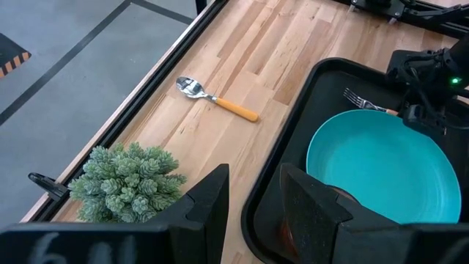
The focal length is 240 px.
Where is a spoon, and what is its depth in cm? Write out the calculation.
Location: (187, 85)
Edges: (176, 81), (256, 120)
Apparent span = sqrt((256 - 176)^2 + (120 - 81)^2) = 89 px
True span: about 19.2 cm
Depth = focal length * true span / apparent span = 240 * 19.2 / 89 = 51.8 cm
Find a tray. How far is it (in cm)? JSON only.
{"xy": [338, 73], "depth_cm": 54.4}
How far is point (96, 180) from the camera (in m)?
0.30
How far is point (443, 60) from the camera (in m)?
0.35
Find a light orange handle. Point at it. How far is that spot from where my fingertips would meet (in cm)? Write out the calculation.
Where the fingertips would meet: pixel (258, 175), depth: about 11.0 cm
Light orange handle: pixel (245, 113), depth: about 49.4 cm
Ahead = object depth - fingertip depth = 49.4 - 11.0 = 38.4 cm
Right of the fingertips: about 0.9 cm
Down from the fingertips: about -6.2 cm
Distance = sqrt(ahead^2 + right^2 + down^2) = sqrt(38.4^2 + 0.9^2 + (-6.2)^2) = 38.9 cm
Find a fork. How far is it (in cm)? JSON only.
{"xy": [363, 103], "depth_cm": 50.4}
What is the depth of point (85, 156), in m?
0.45
